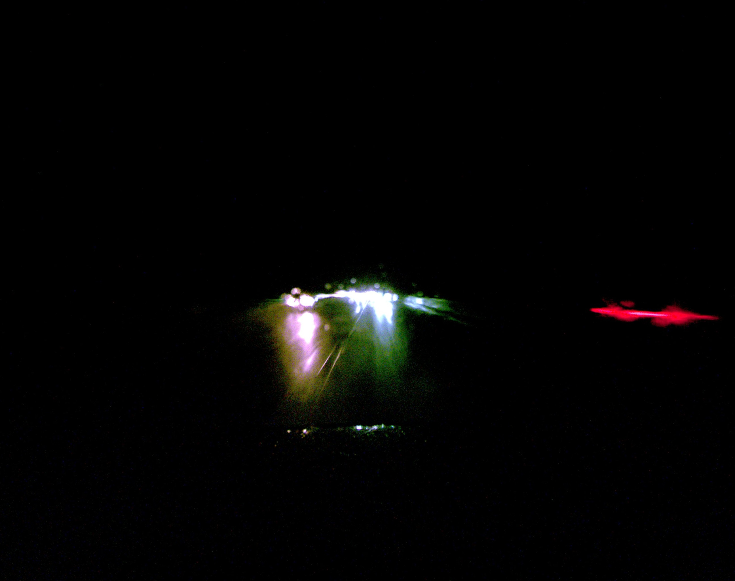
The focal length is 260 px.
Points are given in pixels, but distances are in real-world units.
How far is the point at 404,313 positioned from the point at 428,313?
1.63 metres

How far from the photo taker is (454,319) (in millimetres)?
12683

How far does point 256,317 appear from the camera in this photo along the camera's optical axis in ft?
60.6

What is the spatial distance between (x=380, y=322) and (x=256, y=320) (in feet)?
26.1

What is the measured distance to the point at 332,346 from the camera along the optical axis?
785 cm

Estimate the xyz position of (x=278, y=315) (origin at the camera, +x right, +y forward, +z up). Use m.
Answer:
(-6.87, 19.64, -1.65)

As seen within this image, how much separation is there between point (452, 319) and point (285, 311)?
15786mm

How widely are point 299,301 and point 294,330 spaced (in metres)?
12.6

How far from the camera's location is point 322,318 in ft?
52.8

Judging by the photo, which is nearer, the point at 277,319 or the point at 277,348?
the point at 277,348

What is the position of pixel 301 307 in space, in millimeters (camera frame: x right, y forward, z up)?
(-6164, 23600, -1300)

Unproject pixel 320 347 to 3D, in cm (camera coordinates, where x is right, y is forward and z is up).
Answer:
(-148, 787, -163)

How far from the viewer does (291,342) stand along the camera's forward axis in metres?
8.66

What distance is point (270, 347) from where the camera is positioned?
314 inches

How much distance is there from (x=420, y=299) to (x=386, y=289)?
20.0m

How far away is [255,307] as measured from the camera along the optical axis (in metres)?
26.1

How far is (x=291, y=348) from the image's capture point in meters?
7.84

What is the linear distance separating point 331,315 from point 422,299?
27.6ft

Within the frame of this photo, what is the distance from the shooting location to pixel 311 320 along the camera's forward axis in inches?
589
